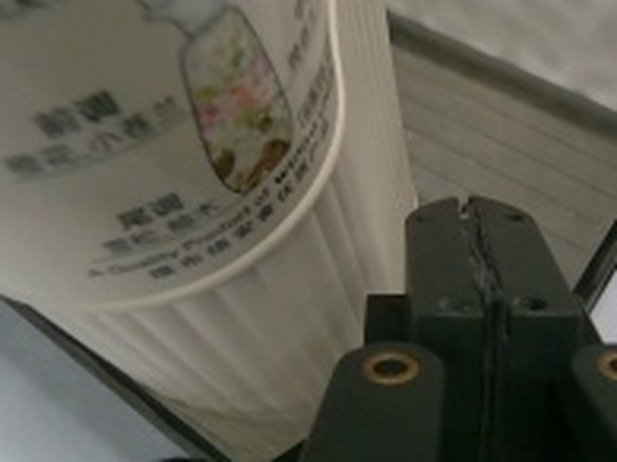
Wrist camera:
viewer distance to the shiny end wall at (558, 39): 20.1cm
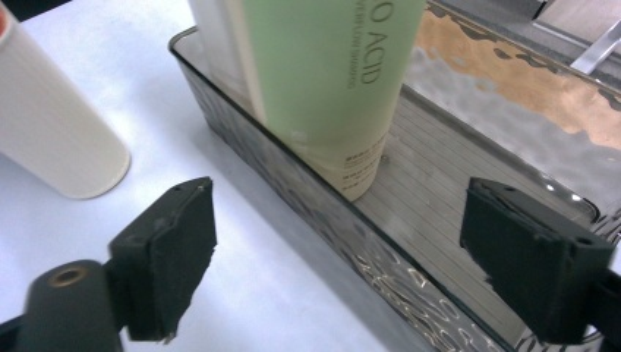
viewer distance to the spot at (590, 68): 112.5cm
